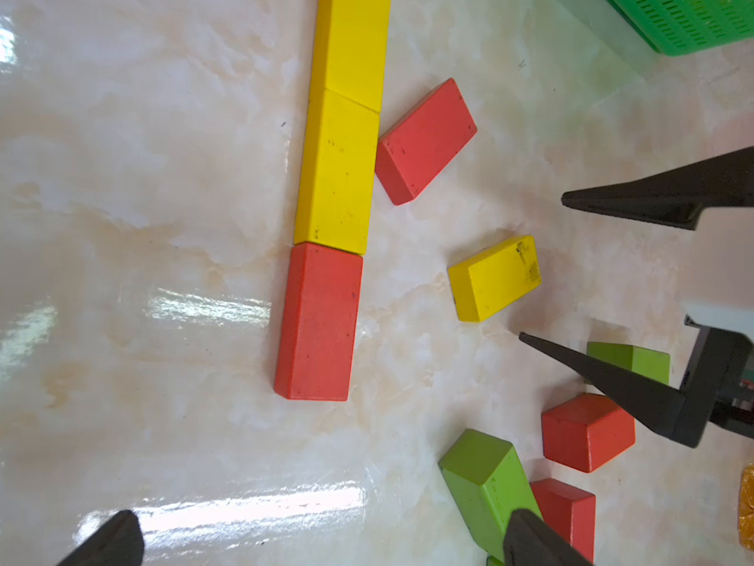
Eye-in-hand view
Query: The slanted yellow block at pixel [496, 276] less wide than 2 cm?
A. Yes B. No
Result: B.
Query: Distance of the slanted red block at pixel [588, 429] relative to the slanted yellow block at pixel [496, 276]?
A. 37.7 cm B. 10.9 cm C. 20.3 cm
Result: B.
